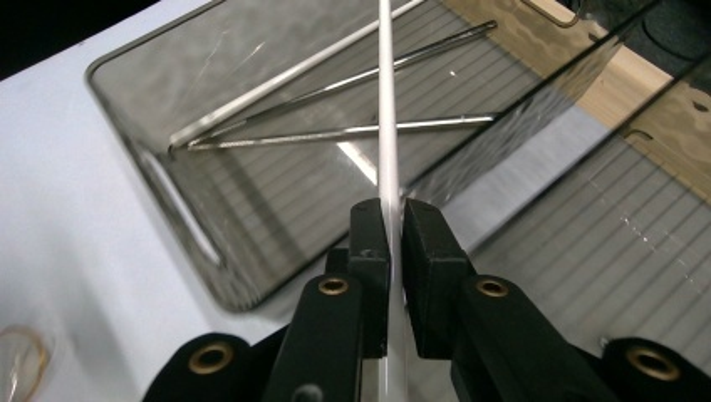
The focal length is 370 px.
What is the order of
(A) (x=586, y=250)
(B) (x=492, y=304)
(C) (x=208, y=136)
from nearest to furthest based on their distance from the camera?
(B) (x=492, y=304) < (A) (x=586, y=250) < (C) (x=208, y=136)

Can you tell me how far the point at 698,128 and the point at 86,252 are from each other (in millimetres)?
375

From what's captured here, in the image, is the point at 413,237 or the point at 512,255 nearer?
the point at 413,237

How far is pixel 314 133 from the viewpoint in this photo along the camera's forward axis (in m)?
0.25

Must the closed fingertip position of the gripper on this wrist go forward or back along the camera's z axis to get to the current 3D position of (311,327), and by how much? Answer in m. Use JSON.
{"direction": "back", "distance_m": 0.054}

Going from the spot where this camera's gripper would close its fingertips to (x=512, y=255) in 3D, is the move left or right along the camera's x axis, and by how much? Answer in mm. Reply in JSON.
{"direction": "right", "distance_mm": 83}

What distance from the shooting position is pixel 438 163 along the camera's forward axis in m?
0.15

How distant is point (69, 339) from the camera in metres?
0.21

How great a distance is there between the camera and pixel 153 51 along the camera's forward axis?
0.20m

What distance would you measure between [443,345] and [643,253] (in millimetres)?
198

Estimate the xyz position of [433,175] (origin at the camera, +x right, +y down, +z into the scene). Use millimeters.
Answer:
(33, -11, 154)

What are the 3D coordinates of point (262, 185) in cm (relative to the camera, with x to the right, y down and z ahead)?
(-6.0, -1.0, 23.7)

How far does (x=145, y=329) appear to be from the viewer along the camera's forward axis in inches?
8.12

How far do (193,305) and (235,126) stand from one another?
0.12 m

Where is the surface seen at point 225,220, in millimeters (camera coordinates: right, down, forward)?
(-81, 12, 228)

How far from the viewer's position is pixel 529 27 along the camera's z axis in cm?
25.7

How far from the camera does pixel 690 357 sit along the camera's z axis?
186 millimetres

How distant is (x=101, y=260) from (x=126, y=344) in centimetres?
5.6

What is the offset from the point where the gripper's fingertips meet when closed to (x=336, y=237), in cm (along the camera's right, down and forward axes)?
(-2.0, 1.5, 10.7)

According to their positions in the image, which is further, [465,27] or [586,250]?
[465,27]

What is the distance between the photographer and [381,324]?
7.6 cm

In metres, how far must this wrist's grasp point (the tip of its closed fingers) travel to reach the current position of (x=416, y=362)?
0.11

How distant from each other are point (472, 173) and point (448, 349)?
0.15 m

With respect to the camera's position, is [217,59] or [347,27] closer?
[217,59]

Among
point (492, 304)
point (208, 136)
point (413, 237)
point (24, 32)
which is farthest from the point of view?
point (24, 32)

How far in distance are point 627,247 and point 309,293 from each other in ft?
0.72

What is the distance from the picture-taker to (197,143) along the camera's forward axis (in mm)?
249
